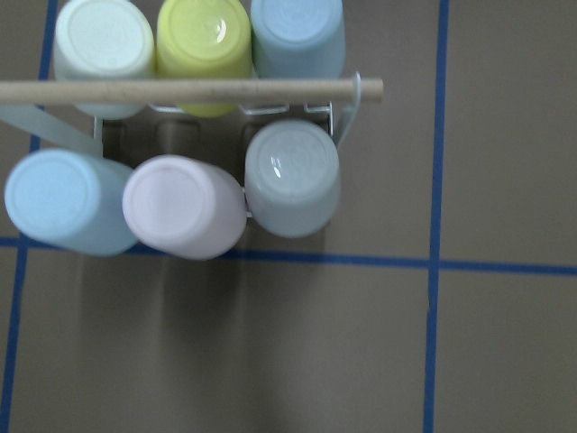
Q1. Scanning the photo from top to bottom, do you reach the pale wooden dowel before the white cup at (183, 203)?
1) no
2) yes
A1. 2)

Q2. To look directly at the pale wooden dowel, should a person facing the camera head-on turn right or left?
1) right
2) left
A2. 1)

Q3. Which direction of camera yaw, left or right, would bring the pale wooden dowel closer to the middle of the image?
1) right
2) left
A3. 2)

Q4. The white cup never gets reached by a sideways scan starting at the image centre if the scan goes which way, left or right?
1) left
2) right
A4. 2)

